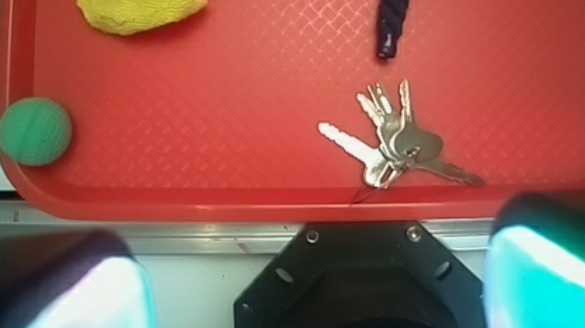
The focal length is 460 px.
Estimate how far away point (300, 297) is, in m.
0.251
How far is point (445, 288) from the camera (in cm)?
25.9
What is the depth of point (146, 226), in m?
0.277
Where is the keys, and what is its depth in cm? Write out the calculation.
Position in the image: (393, 138)
Endpoints: (363, 179), (430, 130)
Apparent span = √((430 − 363)² + (179 − 130)²) = 83 px
Actual span ≈ 5.0 cm
Depth = focal length × actual span / apparent span = 460 × 5.0 / 83 = 27.7 cm
